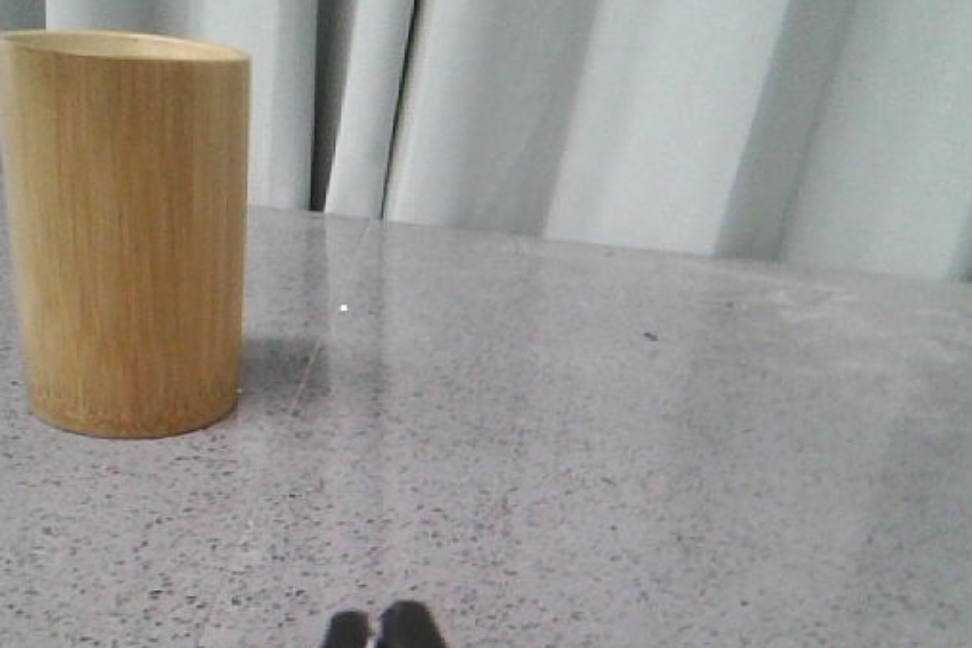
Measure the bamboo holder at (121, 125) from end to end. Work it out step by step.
Physical size ≈ 14.8 cm
Edge pixels: (120, 33), (120, 436)
Size in pixels = 436 - 33 = 403 px
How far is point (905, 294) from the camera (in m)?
0.624
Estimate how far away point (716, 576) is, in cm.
29.5
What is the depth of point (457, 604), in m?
0.268
